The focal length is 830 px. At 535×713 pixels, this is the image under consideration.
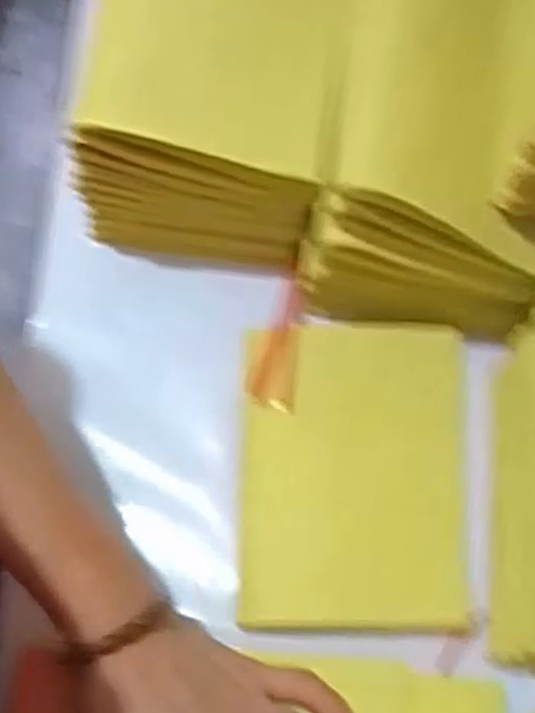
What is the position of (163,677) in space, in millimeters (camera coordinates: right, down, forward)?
(-44, 136, 330)

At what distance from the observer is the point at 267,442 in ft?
1.414

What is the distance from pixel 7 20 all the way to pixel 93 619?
167.9 centimetres

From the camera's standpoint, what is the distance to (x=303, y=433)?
1.420 feet

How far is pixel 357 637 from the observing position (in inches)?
15.72

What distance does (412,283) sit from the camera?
0.435m

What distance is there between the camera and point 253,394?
437 mm

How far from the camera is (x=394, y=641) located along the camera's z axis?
40.0 cm

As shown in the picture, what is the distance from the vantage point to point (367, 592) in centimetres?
40.0

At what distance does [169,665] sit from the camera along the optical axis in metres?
0.335

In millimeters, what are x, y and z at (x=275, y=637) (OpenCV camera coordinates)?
(4, 143, 401)

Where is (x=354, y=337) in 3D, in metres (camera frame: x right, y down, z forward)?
(0.046, -0.006, 0.450)

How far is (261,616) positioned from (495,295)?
0.198 meters

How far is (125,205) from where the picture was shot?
45.6cm
